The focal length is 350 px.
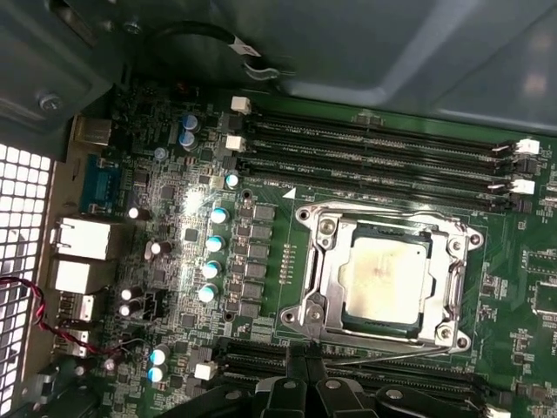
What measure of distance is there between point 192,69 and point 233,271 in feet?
0.348

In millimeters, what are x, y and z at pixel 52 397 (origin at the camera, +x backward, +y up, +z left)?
(-164, -88, 108)

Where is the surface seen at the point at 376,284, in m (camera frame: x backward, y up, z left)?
(-0.179, -0.036, -0.051)

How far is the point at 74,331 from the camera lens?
17.1cm

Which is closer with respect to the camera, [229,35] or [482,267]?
[229,35]

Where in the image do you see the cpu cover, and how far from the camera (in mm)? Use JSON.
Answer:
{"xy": [325, 273], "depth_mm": 181}

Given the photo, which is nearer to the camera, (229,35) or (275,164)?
(229,35)

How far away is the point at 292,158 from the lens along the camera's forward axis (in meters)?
0.188

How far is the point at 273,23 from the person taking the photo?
0.434 feet

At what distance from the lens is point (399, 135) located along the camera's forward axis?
0.187 meters

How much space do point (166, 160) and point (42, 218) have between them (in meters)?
0.065

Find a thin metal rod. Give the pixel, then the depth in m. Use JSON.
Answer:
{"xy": [396, 358], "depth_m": 0.184}

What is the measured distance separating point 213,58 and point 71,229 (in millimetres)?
103

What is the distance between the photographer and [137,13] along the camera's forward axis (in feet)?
0.425

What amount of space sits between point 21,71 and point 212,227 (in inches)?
4.18

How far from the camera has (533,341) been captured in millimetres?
185

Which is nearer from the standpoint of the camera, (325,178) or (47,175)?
(47,175)

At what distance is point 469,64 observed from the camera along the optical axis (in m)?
0.134

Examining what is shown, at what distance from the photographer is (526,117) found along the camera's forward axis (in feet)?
0.576
